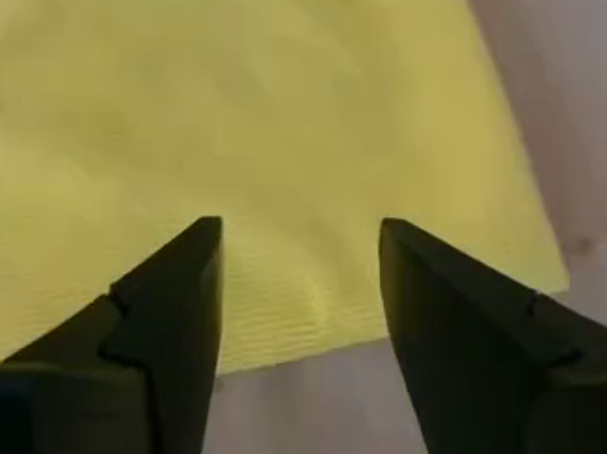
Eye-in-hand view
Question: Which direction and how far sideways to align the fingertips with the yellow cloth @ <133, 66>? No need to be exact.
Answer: 0.05 m left

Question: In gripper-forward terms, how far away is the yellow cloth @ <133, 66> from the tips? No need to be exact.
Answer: 0.09 m

